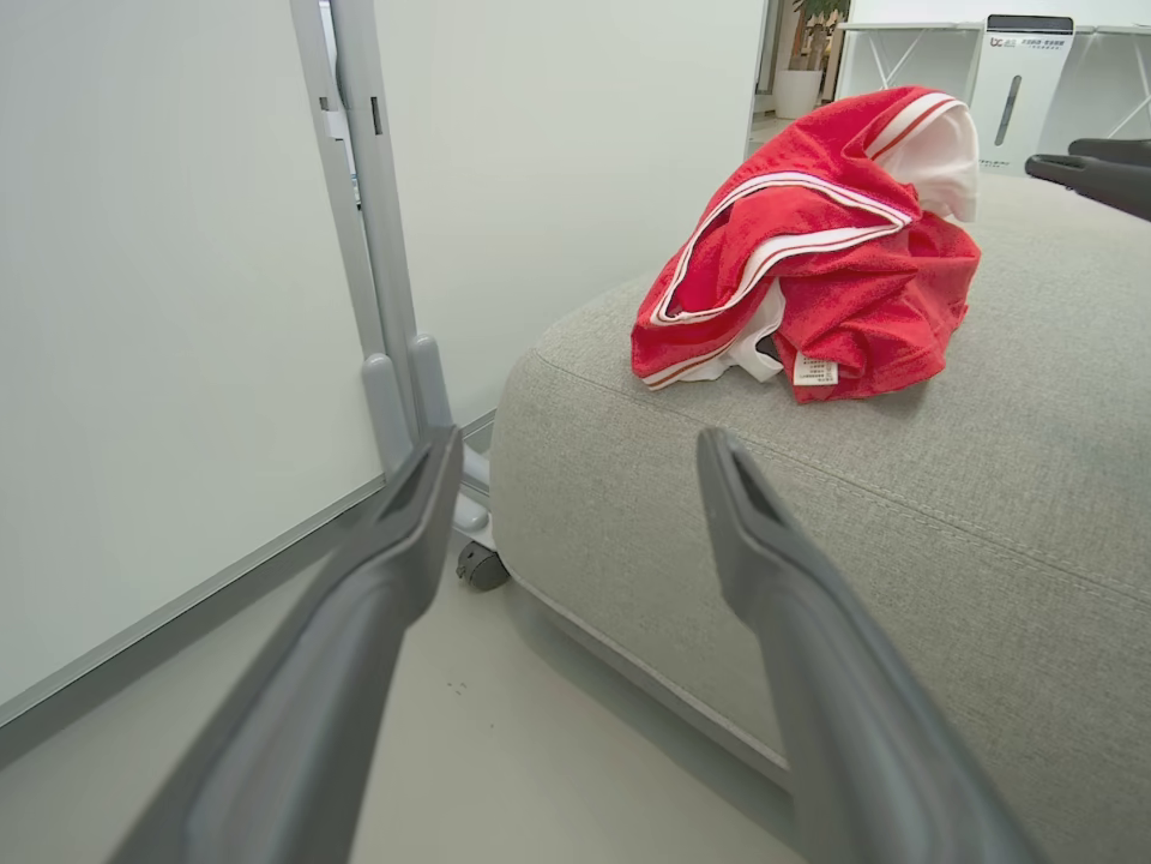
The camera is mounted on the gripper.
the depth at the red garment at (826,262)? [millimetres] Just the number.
339
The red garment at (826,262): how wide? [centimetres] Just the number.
19.2
